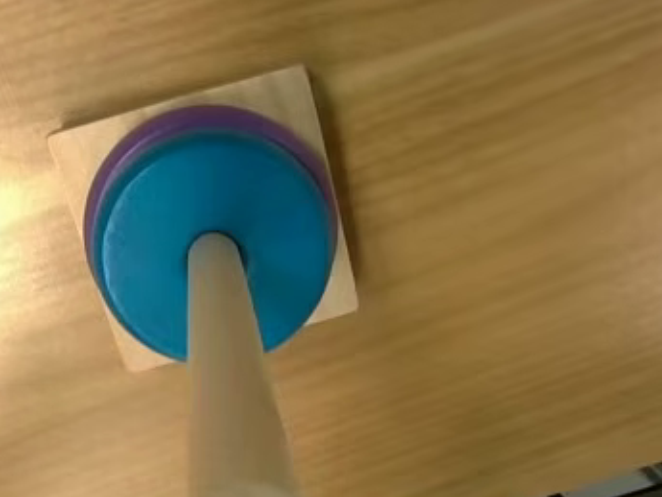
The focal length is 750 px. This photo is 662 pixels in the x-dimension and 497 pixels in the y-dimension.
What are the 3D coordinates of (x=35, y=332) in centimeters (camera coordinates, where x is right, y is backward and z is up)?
(-10.7, -26.0, -3.0)

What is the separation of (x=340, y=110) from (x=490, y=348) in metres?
0.108

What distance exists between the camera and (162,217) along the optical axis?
0.675 feet

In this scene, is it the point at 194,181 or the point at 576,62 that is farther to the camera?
the point at 576,62

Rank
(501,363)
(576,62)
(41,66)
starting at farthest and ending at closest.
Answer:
(501,363) → (576,62) → (41,66)

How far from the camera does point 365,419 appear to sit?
0.293 m

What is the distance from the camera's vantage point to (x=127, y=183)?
7.95 inches

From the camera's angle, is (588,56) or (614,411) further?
(614,411)

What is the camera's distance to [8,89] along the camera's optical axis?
9.42 inches

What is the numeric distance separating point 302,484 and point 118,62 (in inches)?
6.83

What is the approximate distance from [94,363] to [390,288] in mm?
113

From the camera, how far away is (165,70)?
0.248 m

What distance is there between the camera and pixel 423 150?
27.1cm

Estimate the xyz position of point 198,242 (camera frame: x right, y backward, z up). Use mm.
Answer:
(-38, -211, 1)

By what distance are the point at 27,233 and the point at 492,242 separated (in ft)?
0.545

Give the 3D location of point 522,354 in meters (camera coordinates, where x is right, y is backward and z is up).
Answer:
(0.073, -0.298, -0.041)

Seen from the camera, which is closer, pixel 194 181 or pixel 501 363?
pixel 194 181

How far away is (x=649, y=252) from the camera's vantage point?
0.974 feet

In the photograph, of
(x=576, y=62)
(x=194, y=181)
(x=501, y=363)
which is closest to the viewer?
(x=194, y=181)

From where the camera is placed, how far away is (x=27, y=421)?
268 millimetres

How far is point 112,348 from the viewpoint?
26.7 cm

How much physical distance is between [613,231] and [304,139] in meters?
0.125

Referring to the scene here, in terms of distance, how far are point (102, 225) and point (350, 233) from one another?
98 millimetres
